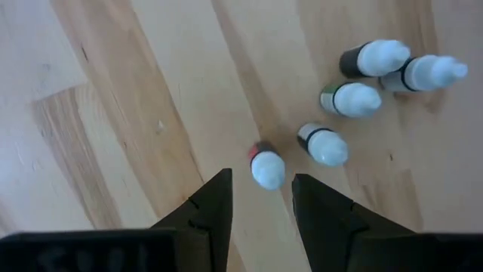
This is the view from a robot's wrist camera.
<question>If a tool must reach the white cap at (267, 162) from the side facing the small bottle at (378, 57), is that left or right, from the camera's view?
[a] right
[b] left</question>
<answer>a</answer>
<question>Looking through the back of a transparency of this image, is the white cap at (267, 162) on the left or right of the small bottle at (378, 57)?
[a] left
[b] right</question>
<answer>b</answer>
